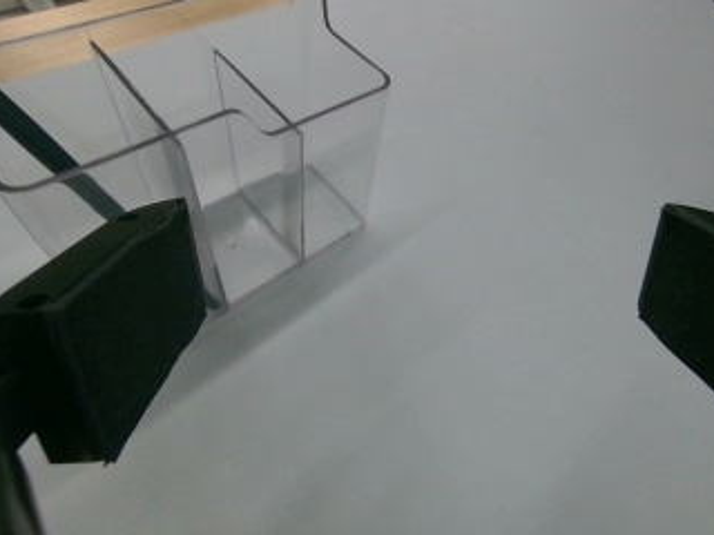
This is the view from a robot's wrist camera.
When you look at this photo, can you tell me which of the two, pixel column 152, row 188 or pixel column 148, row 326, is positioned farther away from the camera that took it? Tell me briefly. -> That would be pixel column 152, row 188.
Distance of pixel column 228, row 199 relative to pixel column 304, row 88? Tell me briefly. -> About 8.7 centimeters apart.
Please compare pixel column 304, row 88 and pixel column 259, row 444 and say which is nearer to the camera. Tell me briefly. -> Pixel column 259, row 444 is in front.
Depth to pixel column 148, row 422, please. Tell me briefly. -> Close to 19.0 centimeters.
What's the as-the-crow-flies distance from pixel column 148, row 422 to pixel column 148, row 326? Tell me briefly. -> The distance is about 13.1 centimeters.
